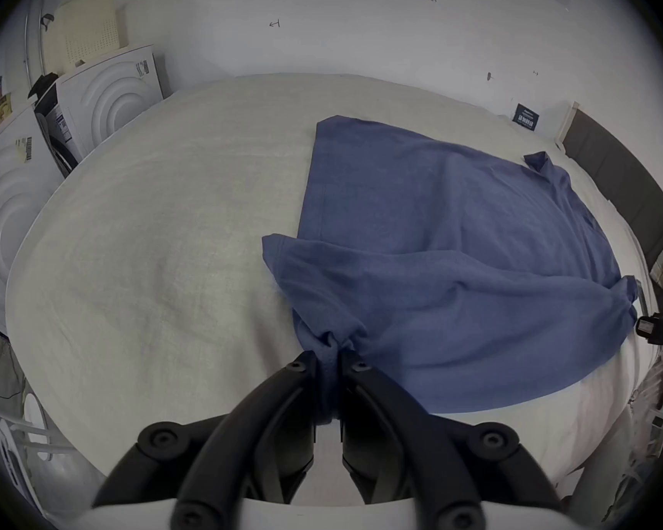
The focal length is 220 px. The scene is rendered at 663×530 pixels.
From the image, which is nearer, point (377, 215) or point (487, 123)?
point (377, 215)

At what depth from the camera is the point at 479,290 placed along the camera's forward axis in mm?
170

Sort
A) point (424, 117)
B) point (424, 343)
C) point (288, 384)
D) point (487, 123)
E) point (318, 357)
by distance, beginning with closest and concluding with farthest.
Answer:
point (288, 384), point (318, 357), point (424, 343), point (424, 117), point (487, 123)

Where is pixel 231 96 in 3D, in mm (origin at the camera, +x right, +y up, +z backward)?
(-259, 438, -418)

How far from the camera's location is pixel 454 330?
0.151 metres

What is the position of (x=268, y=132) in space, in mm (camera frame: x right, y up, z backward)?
(-93, 197, -277)

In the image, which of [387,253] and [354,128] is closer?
[387,253]

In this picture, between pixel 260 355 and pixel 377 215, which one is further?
pixel 377 215

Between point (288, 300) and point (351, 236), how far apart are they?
82mm

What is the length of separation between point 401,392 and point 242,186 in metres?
0.224

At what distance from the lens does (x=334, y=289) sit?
0.530ft

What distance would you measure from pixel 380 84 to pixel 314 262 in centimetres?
77.6

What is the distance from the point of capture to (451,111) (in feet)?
1.534

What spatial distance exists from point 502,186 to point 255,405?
1.237ft

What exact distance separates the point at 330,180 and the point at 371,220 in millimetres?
69

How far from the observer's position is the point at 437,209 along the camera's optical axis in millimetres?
215

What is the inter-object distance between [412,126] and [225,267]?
14.98 inches

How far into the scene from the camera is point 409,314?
0.155m

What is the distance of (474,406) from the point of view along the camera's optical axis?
121 mm

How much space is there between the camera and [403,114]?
1.205ft

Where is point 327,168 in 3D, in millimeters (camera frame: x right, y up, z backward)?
(-4, 109, -233)

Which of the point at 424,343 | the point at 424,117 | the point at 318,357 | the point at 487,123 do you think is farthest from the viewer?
the point at 487,123

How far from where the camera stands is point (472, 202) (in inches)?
9.06
